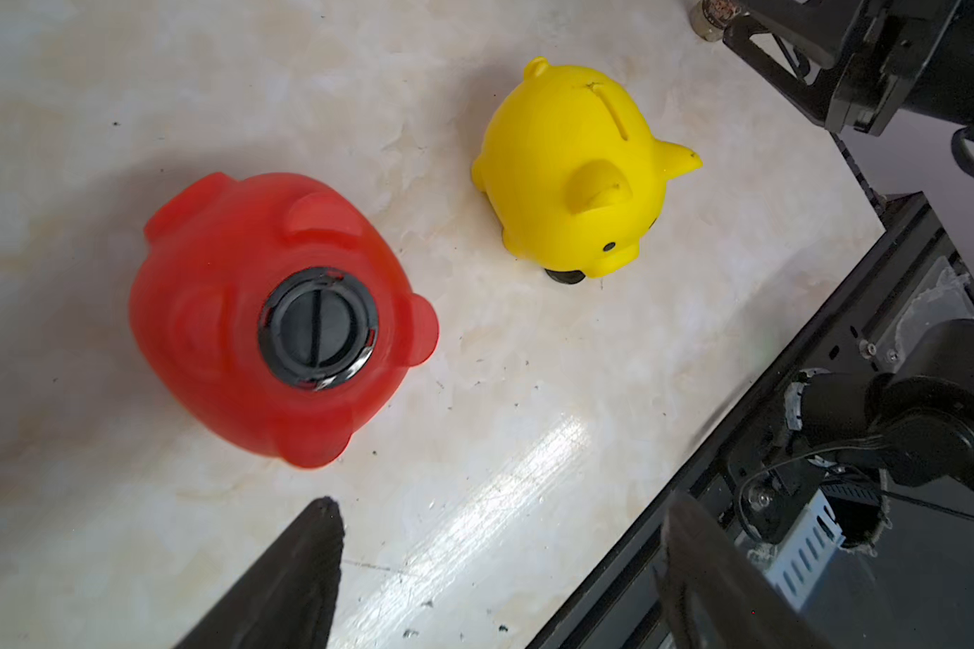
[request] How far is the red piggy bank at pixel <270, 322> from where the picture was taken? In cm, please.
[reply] 17.4 centimetres
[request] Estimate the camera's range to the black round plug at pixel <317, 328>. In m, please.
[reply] 0.185 metres
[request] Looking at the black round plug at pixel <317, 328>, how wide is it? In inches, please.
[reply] 1.7 inches
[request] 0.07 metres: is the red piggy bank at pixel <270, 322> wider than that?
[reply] yes
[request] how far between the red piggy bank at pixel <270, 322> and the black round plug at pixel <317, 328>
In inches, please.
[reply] 0.7 inches
